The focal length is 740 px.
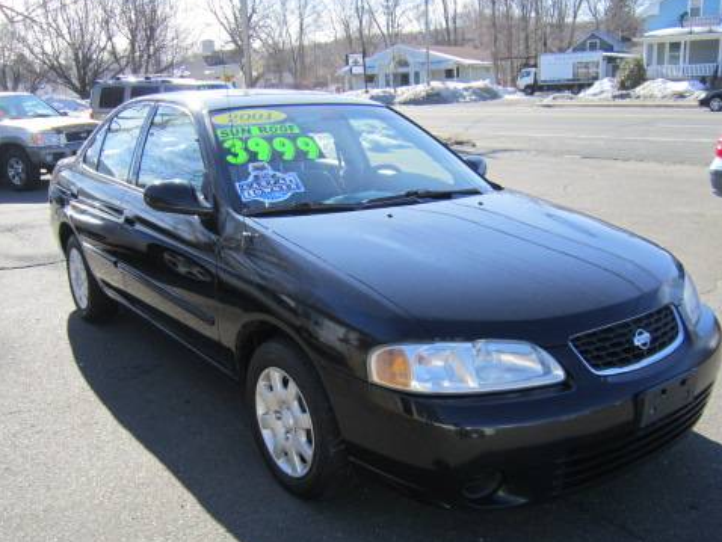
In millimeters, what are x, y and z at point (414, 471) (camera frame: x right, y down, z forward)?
(179, 673, 2441)

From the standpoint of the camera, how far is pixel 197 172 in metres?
3.68

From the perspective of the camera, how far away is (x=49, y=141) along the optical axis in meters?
12.7

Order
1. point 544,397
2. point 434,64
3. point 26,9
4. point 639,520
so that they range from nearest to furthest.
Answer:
point 544,397
point 639,520
point 26,9
point 434,64

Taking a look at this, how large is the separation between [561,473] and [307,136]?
219cm

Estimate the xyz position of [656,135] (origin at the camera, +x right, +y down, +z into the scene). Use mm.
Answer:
(7147, -3284, 17926)

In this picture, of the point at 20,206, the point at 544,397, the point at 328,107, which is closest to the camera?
the point at 544,397

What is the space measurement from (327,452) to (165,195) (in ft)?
4.64

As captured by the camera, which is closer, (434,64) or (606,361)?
(606,361)

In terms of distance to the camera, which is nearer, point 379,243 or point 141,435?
point 379,243

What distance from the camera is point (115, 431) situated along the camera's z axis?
148 inches

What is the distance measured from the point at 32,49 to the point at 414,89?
28632 millimetres

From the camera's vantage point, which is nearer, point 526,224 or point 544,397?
point 544,397

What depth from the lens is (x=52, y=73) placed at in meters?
31.1

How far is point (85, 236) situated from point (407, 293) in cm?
311

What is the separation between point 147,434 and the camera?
12.1 feet

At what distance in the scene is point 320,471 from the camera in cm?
280

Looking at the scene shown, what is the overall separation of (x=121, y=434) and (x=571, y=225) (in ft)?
8.03

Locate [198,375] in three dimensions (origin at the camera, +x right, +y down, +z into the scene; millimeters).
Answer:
(-976, 627, 4398)

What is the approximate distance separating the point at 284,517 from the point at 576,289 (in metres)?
1.46

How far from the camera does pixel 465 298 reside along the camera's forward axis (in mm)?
2585

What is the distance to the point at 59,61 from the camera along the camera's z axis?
95.8 feet

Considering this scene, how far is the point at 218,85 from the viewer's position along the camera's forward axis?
15627 millimetres
